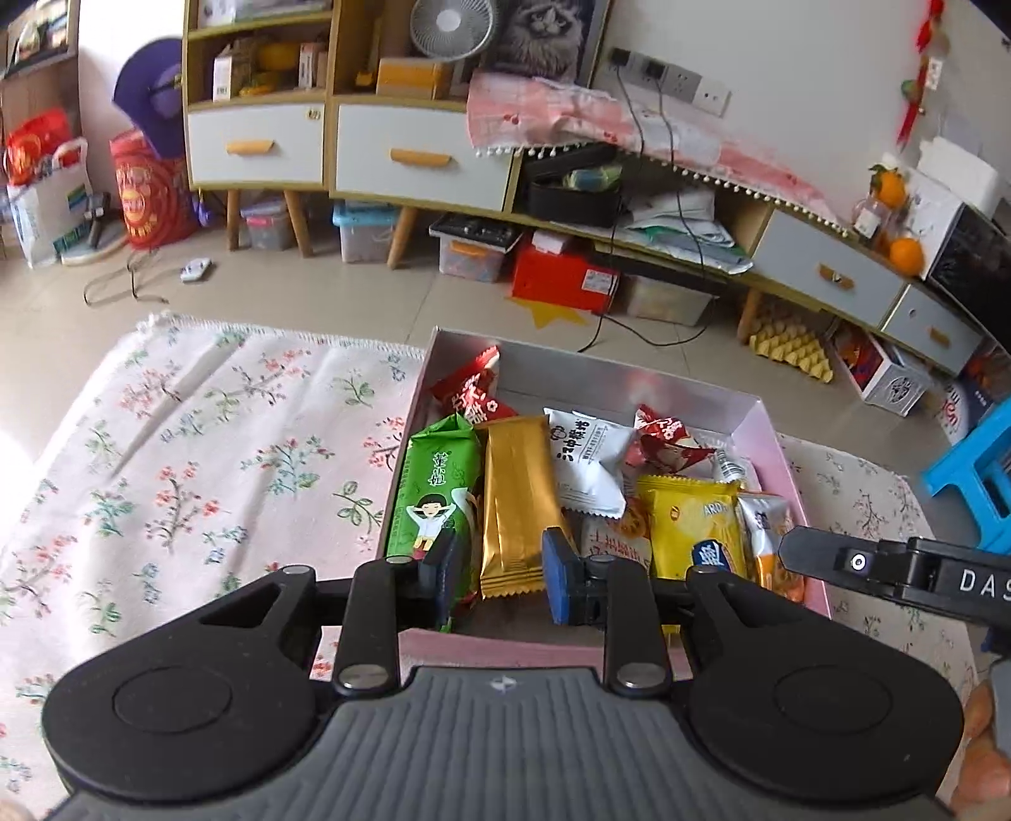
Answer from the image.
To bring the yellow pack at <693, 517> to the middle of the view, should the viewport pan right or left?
Right
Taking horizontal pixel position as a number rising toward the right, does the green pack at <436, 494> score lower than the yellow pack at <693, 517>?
Yes
